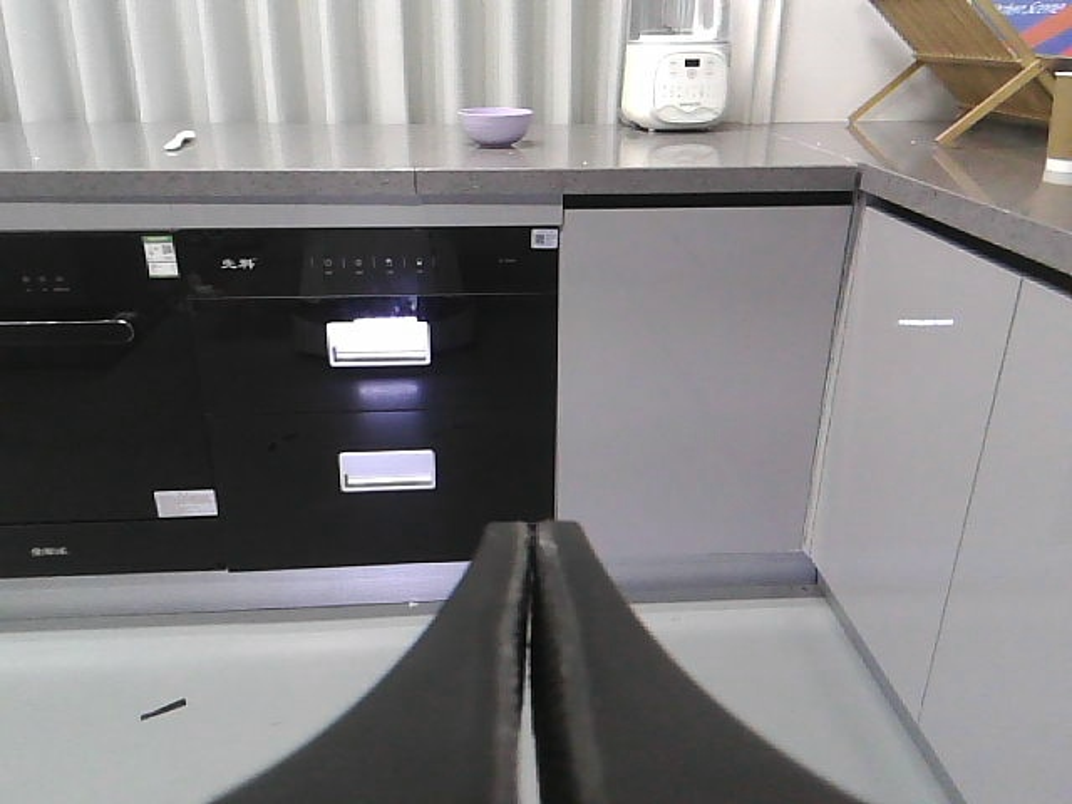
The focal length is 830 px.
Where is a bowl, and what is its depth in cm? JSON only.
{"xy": [496, 126], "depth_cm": 146.0}
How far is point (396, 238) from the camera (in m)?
1.262
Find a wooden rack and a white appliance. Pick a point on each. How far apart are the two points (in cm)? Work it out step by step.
Wooden rack: at (965, 41), depth ≈ 149.8 cm
White appliance: at (675, 71), depth ≈ 162.1 cm
Difference in the image plane ≈ 49.5 cm
Depth difference = 162.1 - 149.8 = 12.3 cm
Straight-line distance = sqrt(difference in the image plane^2 + depth difference^2) = sqrt(49.5^2 + 12.3^2) = 51.0 cm
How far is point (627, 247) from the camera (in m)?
1.295
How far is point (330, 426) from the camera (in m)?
1.385
